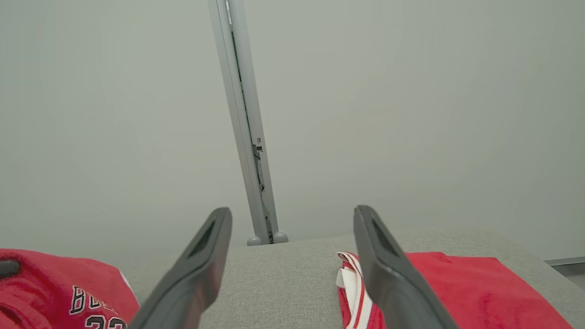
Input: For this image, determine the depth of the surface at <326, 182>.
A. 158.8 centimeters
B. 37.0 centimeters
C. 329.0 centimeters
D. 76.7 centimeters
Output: D
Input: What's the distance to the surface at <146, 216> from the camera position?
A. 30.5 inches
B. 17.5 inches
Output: A
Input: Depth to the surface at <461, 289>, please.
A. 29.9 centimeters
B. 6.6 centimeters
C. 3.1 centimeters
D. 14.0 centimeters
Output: A
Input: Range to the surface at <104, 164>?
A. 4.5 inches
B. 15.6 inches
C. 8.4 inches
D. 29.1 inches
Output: D
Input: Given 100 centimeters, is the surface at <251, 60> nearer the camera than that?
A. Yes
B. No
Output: A
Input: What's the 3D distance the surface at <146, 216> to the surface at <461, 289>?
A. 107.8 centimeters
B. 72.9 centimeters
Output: B
